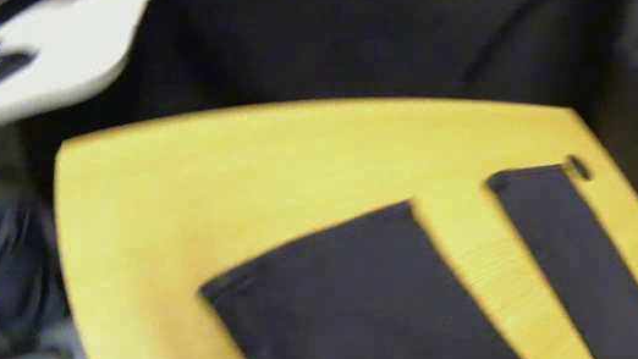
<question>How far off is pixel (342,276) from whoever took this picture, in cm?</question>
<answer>~23.3cm</answer>
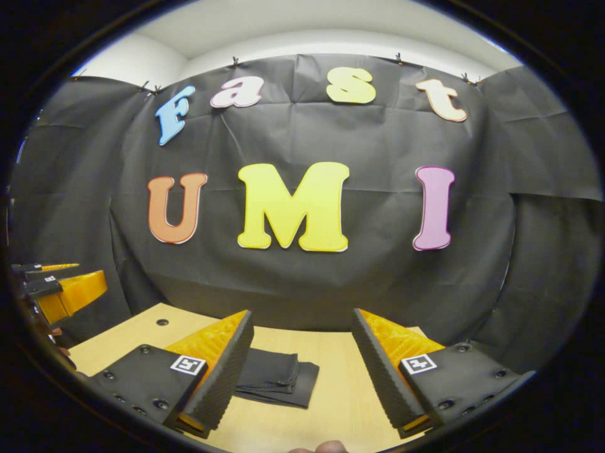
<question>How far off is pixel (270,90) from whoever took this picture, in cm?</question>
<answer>~62.9cm</answer>
